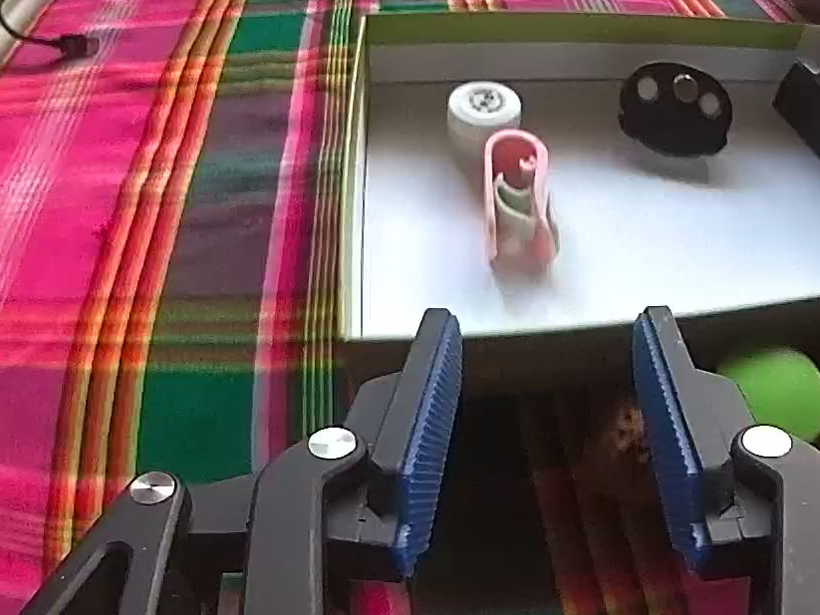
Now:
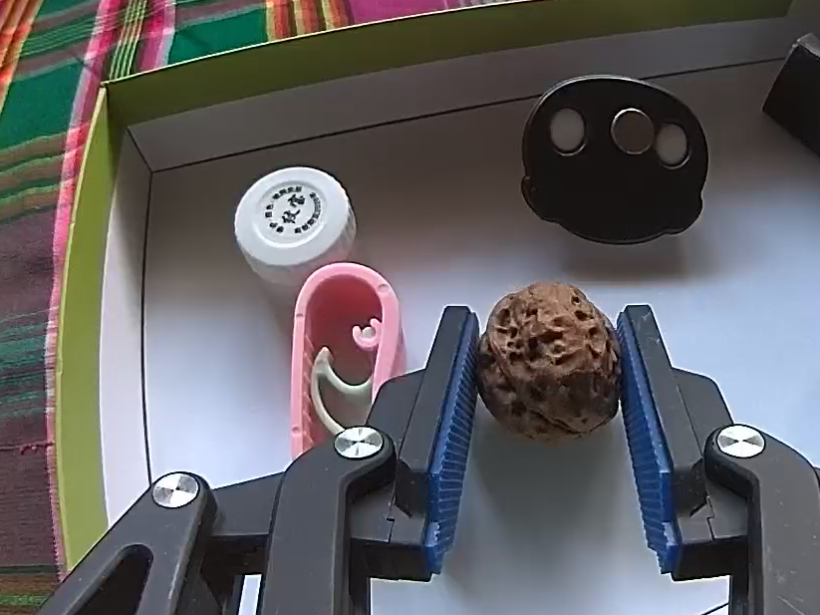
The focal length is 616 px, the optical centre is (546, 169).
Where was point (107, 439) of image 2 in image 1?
[352, 194]
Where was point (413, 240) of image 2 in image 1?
[547, 140]
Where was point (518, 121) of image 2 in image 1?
[615, 90]
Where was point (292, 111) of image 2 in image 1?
[478, 57]
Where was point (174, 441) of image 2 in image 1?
[380, 220]
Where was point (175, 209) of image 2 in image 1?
[389, 104]
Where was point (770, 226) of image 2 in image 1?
[768, 170]
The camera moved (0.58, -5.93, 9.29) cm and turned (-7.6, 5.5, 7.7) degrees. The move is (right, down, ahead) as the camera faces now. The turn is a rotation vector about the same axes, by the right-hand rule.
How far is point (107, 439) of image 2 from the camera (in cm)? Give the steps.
Same point in image 1: (352, 194)
Lens distortion: too large to triangulate
Depth by eye ≈ 8.8 cm
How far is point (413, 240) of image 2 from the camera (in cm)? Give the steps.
Same point in image 1: (547, 140)
Lens distortion: small
With the camera's turn undone = (547, 140) rotated by (7.6, -5.5, -7.7) degrees = (478, 61)
Parallax in y = 61 - 240 = -179 px
Pixels from centre = 61 - 169 = -108 px
Depth = (focal length × move down - pixels from centre × move ahead) / parallax = (616 × (-5.93) - (-108) × 9.29) / (-179) = (-3652.88 - (-1003.32)) / (-179) = -2649.56 / (-179) = 14.8 cm
